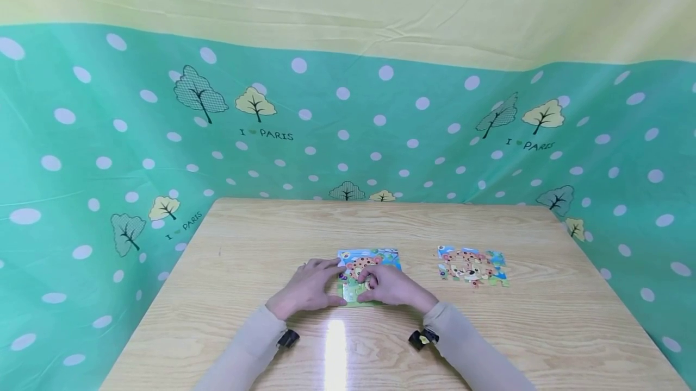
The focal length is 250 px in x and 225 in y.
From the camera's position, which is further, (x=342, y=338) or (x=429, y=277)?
(x=429, y=277)

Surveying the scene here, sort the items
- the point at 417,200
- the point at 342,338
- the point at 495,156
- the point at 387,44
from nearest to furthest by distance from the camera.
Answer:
1. the point at 387,44
2. the point at 342,338
3. the point at 495,156
4. the point at 417,200

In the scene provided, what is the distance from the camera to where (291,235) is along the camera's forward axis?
0.662 meters

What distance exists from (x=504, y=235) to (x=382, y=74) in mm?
540

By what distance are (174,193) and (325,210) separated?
1.270ft

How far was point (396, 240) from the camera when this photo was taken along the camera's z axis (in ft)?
2.140

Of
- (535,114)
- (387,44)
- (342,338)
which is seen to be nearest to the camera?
(387,44)

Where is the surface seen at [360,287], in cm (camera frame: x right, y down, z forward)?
(1.9, 22.2, 55.3)

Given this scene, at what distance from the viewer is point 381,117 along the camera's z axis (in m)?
0.529

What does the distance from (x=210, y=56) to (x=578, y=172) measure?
2.877 ft

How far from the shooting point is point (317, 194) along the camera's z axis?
735 mm

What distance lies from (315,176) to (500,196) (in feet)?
1.752

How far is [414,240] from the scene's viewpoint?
25.83 inches

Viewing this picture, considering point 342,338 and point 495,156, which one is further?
point 495,156

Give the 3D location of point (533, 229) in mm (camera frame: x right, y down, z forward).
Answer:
(491, 102, 686)

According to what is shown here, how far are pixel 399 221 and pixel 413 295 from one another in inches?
11.06

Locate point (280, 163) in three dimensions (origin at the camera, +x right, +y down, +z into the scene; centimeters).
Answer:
(-18.1, -9.0, 63.8)

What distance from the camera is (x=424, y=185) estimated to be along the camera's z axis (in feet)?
2.279

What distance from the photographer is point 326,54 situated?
438mm

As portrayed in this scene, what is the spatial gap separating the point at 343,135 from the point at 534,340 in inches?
23.28

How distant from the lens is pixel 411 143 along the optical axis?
56.9cm

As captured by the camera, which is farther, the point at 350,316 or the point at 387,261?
the point at 387,261

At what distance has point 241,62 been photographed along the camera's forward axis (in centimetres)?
44.2
